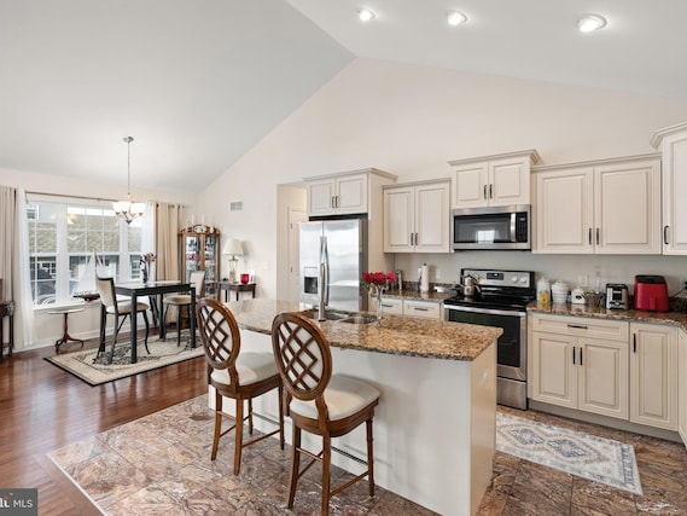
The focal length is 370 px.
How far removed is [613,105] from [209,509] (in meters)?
4.52

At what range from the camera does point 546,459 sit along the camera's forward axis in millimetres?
2618

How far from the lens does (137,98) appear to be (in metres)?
4.30

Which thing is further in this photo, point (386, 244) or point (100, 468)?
point (386, 244)

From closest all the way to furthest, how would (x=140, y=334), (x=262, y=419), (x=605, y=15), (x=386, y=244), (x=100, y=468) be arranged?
(x=605, y=15), (x=100, y=468), (x=262, y=419), (x=386, y=244), (x=140, y=334)

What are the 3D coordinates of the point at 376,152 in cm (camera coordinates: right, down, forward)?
(43, -139, 496)

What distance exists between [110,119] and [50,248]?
2.39m

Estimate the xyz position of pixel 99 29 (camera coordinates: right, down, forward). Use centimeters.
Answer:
(-220, -206, 336)

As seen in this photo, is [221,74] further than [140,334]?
No

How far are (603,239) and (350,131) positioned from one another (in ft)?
10.8

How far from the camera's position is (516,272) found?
396 cm

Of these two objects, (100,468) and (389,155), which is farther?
(389,155)

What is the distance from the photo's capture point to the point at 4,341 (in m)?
4.95

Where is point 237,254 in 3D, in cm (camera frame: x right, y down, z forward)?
(-178, -6, 626)

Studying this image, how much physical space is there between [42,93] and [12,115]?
1.76 feet

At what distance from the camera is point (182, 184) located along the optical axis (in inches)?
263

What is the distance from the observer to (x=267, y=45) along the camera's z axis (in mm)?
4141

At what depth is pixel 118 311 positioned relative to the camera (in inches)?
193

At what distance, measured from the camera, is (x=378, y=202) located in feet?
14.7

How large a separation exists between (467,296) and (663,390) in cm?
168

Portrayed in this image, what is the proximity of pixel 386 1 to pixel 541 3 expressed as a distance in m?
1.03

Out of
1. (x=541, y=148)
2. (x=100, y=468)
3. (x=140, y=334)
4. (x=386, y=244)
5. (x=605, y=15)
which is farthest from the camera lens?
(x=140, y=334)

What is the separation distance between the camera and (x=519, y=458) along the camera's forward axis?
2626 millimetres
